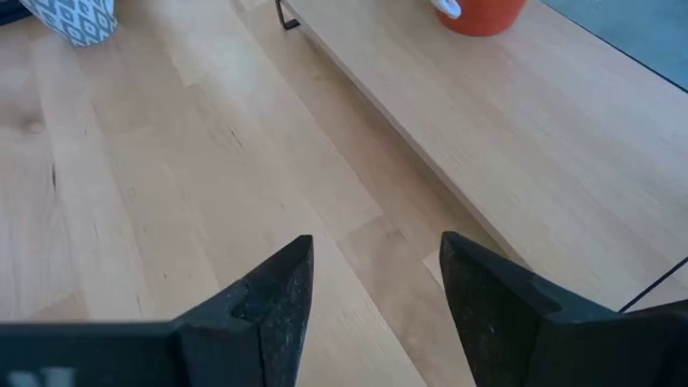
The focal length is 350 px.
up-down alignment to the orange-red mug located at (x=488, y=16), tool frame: 9.4 cm up.
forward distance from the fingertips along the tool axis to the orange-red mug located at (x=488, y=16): 24.0 cm.
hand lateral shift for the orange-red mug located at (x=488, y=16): 11.2 cm right.
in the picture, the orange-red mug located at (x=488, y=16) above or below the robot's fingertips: Above.
